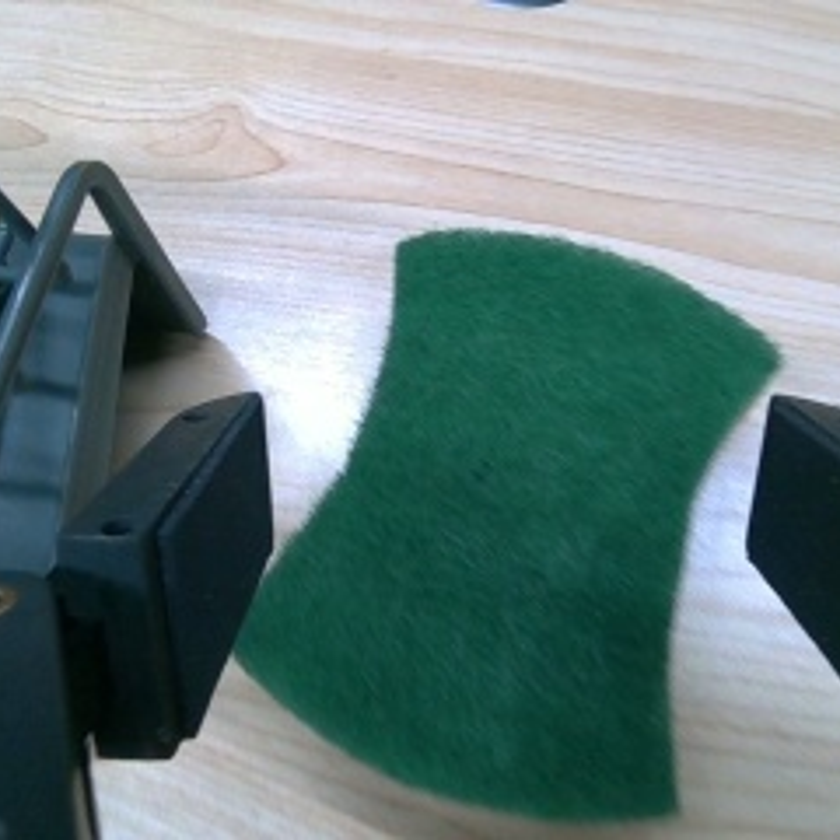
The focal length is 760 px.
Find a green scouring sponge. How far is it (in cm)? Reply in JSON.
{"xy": [453, 638], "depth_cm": 12.0}
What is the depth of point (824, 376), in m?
0.164
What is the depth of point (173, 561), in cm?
7.0
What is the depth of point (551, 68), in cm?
20.2
